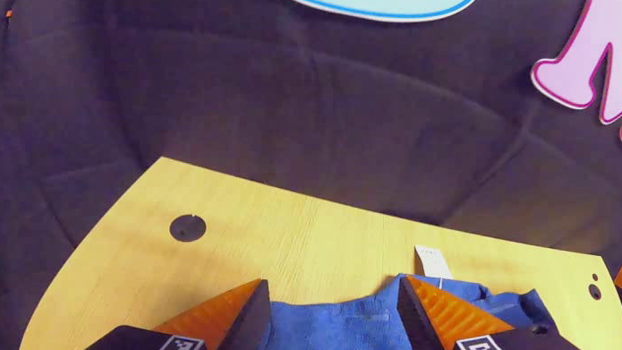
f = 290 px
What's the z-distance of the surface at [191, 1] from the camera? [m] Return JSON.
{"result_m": 0.261}

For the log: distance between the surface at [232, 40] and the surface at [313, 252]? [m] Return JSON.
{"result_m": 0.342}

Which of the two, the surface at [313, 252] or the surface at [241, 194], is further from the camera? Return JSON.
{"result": "surface at [241, 194]"}

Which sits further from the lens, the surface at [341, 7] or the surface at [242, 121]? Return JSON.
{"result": "surface at [242, 121]"}

